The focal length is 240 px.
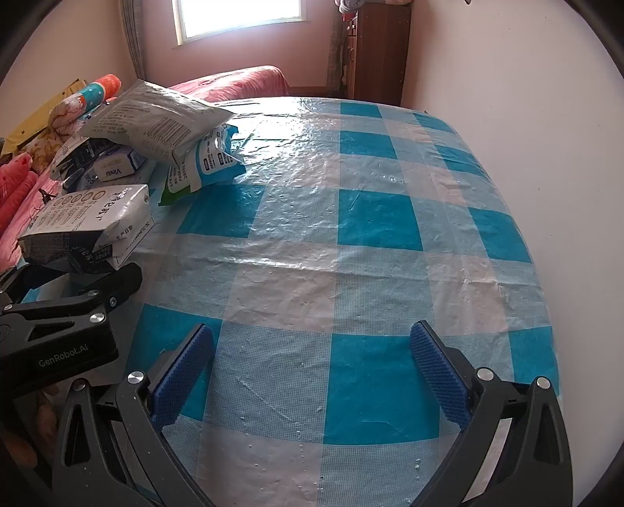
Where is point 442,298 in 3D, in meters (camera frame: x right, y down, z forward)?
(0.075, 0.024, 0.125)

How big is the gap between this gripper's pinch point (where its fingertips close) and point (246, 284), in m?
0.045

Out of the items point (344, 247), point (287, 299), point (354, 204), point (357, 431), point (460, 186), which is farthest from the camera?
point (460, 186)

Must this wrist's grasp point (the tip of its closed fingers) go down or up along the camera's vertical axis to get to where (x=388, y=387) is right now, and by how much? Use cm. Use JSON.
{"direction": "down", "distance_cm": 2.4}

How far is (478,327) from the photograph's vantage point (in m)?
0.113

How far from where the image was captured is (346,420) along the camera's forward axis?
0.294ft

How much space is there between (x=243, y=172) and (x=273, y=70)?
1510 mm

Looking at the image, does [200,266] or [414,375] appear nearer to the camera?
[414,375]

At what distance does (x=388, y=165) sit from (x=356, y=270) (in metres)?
0.121

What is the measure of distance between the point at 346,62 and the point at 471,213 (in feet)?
7.083

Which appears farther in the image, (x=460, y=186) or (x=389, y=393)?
(x=460, y=186)

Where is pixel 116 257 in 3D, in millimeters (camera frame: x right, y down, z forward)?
(-112, 0, 102)

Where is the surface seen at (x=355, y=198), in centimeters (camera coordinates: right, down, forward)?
(3.1, -4.4, 17.3)

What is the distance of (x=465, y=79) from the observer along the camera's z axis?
0.494 m

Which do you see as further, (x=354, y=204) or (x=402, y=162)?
(x=402, y=162)

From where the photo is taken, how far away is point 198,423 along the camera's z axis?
0.277 ft

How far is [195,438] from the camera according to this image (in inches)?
3.13

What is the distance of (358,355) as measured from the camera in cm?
10.8

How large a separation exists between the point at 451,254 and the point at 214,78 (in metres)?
1.657

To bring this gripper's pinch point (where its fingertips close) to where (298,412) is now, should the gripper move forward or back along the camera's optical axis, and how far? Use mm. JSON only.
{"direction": "back", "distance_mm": 37}

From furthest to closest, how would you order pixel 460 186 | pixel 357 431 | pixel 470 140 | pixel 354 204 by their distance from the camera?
pixel 470 140 > pixel 460 186 > pixel 354 204 > pixel 357 431

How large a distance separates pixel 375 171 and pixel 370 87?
4.643 ft

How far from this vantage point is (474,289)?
0.127 meters

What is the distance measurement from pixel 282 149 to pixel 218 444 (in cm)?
23.5

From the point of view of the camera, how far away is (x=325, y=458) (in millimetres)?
78

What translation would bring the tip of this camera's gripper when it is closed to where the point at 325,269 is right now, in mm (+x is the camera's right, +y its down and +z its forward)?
(5, -30, 8)

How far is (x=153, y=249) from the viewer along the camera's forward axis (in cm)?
14.4
